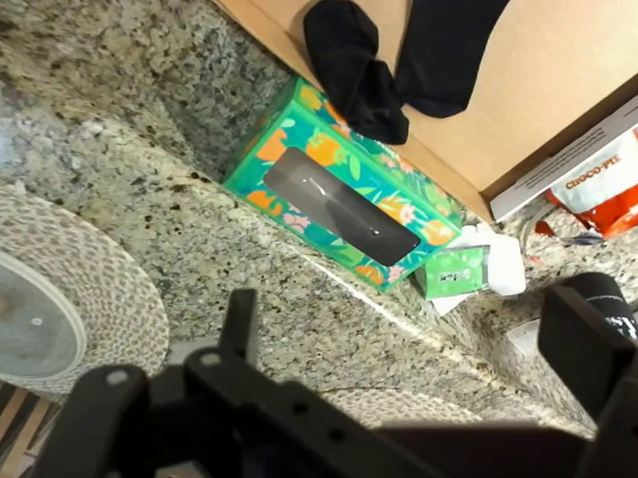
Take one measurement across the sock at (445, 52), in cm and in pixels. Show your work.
Physical size: about 7.5 cm
Endpoints: (403, 43), (480, 60)
Size in pixels = sqrt((480 - 403)^2 + (60 - 43)^2) = 79 px
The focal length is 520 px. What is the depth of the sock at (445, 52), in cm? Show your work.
Distance = focal length * physical size / size in pixels = 520 * 7.5 / 79 = 49.4 cm
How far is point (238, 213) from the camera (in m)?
0.531
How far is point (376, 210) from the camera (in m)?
0.533
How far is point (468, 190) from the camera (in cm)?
59.4
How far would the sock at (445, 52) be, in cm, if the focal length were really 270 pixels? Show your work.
Distance = focal length * physical size / size in pixels = 270 * 7.5 / 79 = 25.6 cm
